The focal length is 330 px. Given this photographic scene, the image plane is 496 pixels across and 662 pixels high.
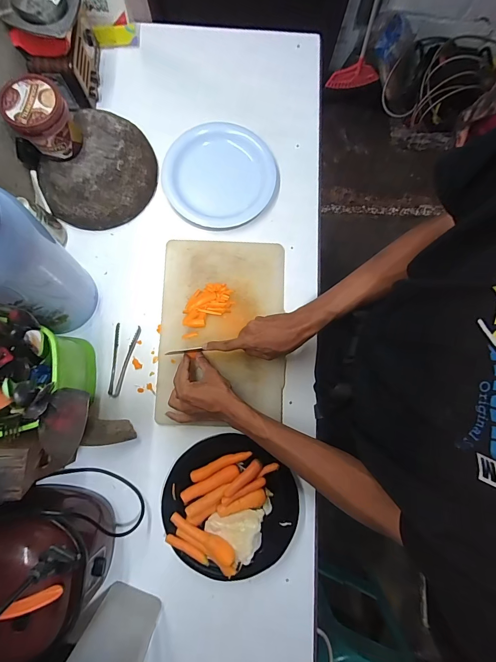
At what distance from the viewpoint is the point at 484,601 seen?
154.3 cm

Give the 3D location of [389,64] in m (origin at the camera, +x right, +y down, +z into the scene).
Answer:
(0.624, -1.175, 1.453)

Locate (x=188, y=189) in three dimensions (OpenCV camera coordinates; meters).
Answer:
(-0.117, -0.278, 0.648)

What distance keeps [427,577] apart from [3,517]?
1.942 m

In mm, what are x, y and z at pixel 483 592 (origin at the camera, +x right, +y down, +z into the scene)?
(1123, 1245, 1572)

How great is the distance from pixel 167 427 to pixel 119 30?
0.827 meters

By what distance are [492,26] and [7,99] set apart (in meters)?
1.983

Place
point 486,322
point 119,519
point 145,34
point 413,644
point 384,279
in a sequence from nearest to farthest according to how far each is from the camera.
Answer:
point 486,322, point 384,279, point 119,519, point 145,34, point 413,644

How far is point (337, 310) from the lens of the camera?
19.37 inches

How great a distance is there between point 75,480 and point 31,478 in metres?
0.107

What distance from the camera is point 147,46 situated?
71.5cm

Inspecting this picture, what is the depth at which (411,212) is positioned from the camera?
5.357 feet

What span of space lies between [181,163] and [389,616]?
1.682 metres

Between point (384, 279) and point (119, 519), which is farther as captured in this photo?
point (119, 519)

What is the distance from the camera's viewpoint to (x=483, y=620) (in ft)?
4.889

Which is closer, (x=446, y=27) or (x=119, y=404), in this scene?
(x=119, y=404)

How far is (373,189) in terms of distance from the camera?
1633 mm

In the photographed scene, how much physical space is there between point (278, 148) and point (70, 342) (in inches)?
22.21

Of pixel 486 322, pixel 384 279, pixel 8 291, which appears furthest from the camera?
pixel 384 279

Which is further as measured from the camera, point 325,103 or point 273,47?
point 325,103

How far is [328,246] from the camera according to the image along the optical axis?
1636 millimetres

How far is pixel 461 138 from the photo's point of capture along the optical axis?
1.664m

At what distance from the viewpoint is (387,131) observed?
164.0 centimetres
